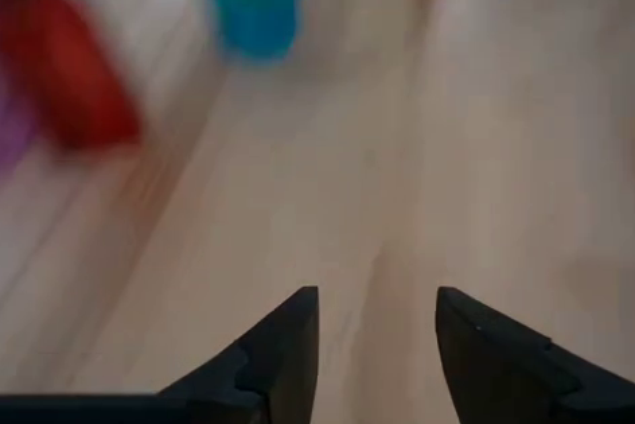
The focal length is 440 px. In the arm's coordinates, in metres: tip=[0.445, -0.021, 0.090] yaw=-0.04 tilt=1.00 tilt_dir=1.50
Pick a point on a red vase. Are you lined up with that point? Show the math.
Red vase: at (47, 47)
Where the gripper would land if lowered vertically: (355, 407)
Offset right in the picture ≈ -0.140 m
Offset up in the picture ≈ 0.128 m
Picture right, in the arm's axes = (cos(yaw), sin(yaw)) = (cos(-0.04), sin(-0.04)) = (0.999, -0.040)
Picture up, in the arm's axes = (-sin(yaw), cos(yaw)) = (0.040, 0.999)
Move = offset right · picture right + offset up · picture up = -0.140 · (0.999, -0.040) + 0.128 · (0.040, 0.999) = (-0.135, 0.133) m
Goal = tip + move = (0.445, -0.021) + (-0.135, 0.133) = (0.310, 0.112) m
Distance to move = √((-0.135)² + 0.133²) = 0.190 m
Lined up (within 0.02 m)? 0.190 ≥ 0.02, so no
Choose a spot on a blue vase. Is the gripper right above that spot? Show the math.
Blue vase: at (256, 10)
Where the gripper would land if lowered vertically: (355, 407)
Offset right in the picture ≈ -0.059 m
Offset up in the picture ≈ 0.202 m
Picture right, in the arm's axes = (cos(yaw), sin(yaw)) = (cos(-0.04), sin(-0.04)) = (0.999, -0.040)
Picture up, in the arm's axes = (-sin(yaw), cos(yaw)) = (0.040, 0.999)
Move = offset right · picture right + offset up · picture up = -0.059 · (0.999, -0.040) + 0.202 · (0.040, 0.999) = (-0.051, 0.204) m
Goal = tip + move = (0.445, -0.021) + (-0.051, 0.204) = (0.394, 0.183) m
Distance to move = √((-0.051)² + 0.204²) = 0.210 m
Lined up (within 0.02 m)? 0.210 ≥ 0.02, so no
